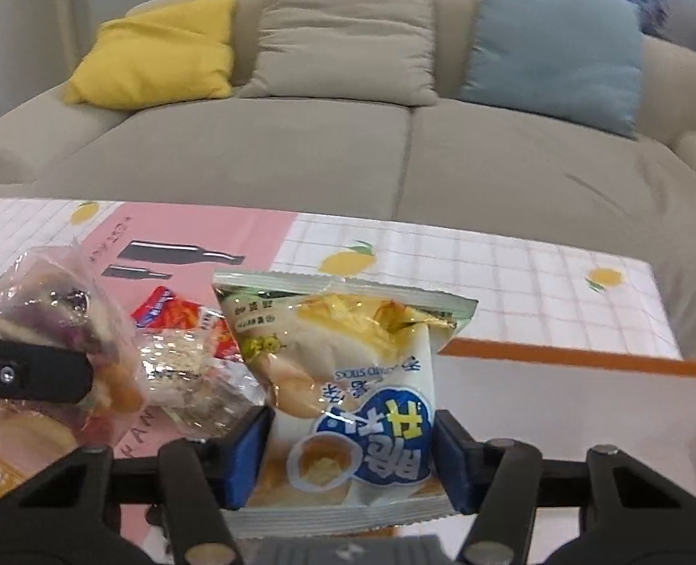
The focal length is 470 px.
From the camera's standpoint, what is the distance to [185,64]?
104.0cm

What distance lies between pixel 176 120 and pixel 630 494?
3.506 feet

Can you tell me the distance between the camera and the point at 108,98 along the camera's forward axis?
3.333 ft

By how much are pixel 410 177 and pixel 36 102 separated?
976mm

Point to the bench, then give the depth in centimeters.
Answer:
(485, 266), 57.4 centimeters

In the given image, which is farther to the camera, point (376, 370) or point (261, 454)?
point (376, 370)

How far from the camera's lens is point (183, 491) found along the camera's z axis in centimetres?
7.0

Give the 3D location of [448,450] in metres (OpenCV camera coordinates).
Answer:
(0.025, 0.042, 0.112)

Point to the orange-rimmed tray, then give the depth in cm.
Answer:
(611, 406), 32.8 cm

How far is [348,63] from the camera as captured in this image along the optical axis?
1010 millimetres

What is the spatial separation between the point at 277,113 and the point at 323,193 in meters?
0.33

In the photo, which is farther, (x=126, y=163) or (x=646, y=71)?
(x=646, y=71)

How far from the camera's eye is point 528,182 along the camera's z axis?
2.432 feet

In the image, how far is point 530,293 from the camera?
1.756 ft

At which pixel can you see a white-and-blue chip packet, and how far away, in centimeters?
[353,387], 13.6 centimeters

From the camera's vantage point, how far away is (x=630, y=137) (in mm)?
966

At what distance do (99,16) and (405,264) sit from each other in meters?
1.61

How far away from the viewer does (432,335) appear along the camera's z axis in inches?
6.56

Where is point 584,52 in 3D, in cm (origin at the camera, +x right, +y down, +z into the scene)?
(57.0, -56.6, 95.8)

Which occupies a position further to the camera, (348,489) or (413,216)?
(413,216)
